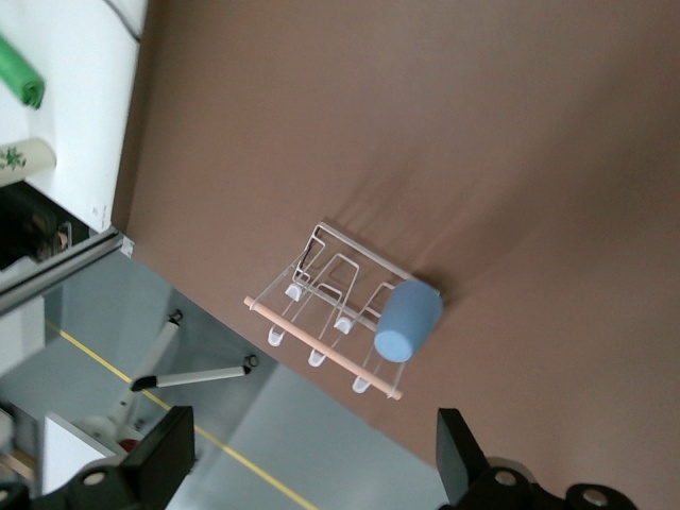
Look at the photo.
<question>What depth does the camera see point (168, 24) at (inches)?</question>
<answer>23.3 inches.</answer>
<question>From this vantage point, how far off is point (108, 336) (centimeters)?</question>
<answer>263.2 centimeters.</answer>
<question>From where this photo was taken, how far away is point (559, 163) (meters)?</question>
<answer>0.499 meters.</answer>
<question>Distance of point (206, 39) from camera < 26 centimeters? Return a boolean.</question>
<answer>False</answer>
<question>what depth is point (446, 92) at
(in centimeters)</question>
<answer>50.5 centimeters.</answer>
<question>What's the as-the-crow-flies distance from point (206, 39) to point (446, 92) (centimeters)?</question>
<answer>34.8 centimeters.</answer>
